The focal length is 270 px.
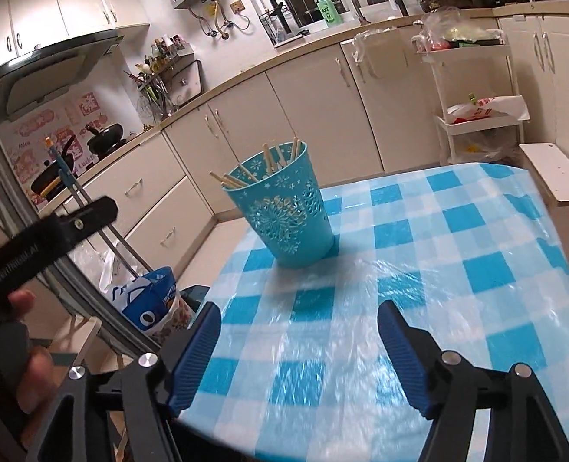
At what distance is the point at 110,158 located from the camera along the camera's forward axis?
112.7 cm

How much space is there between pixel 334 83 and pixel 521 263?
3.613ft

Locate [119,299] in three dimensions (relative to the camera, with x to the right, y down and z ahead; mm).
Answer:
(-521, 210, 700)

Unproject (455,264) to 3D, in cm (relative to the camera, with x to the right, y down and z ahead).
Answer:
(21.3, 4.1, 28.3)

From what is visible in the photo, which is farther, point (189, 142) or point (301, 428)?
point (189, 142)

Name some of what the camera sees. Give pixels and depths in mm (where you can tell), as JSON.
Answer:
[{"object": "table", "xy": [450, 278], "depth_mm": 272}, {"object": "white stool", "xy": [558, 183]}]

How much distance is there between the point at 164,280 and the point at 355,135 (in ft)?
3.405

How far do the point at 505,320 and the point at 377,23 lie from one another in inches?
45.33

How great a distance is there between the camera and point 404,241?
1.175 feet

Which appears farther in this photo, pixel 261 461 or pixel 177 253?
pixel 177 253

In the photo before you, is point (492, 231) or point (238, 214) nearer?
point (492, 231)

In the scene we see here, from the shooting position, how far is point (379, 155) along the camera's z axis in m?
1.226

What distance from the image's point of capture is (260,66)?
1.098 metres

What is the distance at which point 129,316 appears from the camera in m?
0.722

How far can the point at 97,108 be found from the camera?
150.9cm

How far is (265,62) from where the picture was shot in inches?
42.53

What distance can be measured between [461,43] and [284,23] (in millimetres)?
1297

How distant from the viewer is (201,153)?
1.510 m
